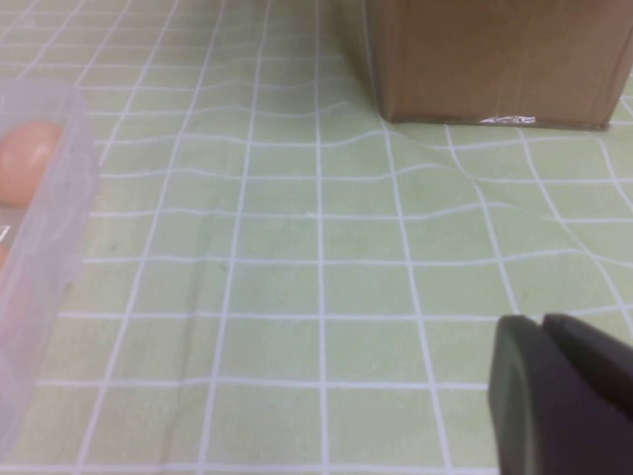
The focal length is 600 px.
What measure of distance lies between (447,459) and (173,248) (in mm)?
180

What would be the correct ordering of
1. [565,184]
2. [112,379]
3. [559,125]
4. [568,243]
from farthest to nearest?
[559,125]
[565,184]
[568,243]
[112,379]

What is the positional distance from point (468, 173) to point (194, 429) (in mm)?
236

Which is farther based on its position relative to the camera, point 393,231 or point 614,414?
point 393,231

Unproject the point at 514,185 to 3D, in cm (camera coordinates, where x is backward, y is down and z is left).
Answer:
(-37.5, -3.7, -12.9)

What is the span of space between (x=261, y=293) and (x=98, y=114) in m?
0.22

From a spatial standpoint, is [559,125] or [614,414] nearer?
[614,414]

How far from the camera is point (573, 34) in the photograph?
37.3cm

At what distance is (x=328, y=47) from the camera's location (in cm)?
52.3

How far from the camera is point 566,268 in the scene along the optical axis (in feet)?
1.04

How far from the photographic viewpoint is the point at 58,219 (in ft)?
0.94

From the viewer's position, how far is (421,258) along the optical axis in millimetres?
324

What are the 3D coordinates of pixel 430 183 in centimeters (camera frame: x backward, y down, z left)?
(-37.4, -3.8, -7.7)

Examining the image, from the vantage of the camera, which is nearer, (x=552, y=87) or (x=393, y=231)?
(x=393, y=231)

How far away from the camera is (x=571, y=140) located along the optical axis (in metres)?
0.41

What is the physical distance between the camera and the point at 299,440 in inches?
9.57

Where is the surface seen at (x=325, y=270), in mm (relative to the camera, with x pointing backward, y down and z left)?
(-318, 14, -9)

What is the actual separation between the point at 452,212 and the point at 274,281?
0.12 meters

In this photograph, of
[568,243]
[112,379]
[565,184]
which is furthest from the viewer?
[565,184]

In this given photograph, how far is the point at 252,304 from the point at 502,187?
0.586 ft

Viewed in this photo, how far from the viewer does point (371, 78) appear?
0.48m

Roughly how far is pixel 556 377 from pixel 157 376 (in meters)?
0.21

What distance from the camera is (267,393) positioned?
26.0 cm
